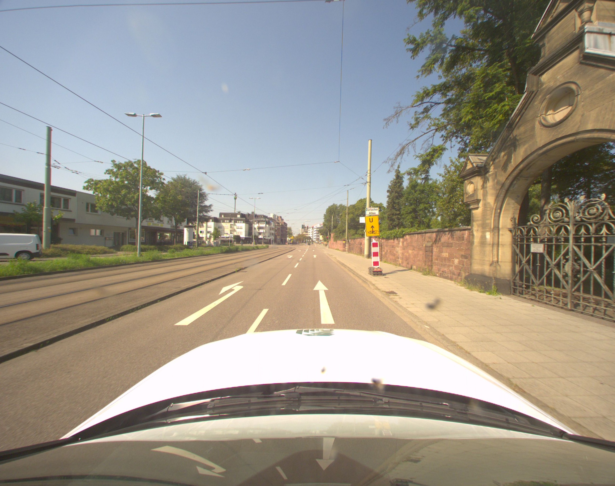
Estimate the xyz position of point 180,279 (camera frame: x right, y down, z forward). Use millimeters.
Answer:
(-5317, 1503, 9346)

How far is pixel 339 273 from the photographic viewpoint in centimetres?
1120

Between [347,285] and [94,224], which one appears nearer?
[347,285]

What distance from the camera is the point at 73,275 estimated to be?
9685 mm

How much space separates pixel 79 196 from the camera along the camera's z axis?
27873 millimetres

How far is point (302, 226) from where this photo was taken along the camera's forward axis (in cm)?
6140

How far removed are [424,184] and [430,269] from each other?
3794 millimetres

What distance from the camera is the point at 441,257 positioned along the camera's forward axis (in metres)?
9.23

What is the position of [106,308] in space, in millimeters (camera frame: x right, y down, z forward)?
(-4477, 1449, 5023)

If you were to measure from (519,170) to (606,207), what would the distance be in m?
1.83

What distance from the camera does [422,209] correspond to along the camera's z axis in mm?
47851

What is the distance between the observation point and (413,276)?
940cm

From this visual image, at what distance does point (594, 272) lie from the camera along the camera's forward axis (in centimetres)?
452

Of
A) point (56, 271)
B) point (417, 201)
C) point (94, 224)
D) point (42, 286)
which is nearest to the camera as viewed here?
point (42, 286)

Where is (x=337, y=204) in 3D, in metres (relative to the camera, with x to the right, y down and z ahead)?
(8.27, -11.71, 74.40)

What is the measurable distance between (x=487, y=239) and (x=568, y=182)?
7.15m

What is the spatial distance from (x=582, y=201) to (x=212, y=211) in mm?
69864

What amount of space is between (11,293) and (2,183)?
2567 centimetres

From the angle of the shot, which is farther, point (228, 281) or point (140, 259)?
point (140, 259)

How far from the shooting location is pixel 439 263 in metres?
9.33

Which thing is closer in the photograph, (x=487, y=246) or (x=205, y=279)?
(x=487, y=246)

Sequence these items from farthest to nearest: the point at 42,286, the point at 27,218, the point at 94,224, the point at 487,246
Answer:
the point at 94,224, the point at 27,218, the point at 42,286, the point at 487,246

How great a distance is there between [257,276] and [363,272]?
4.91 m
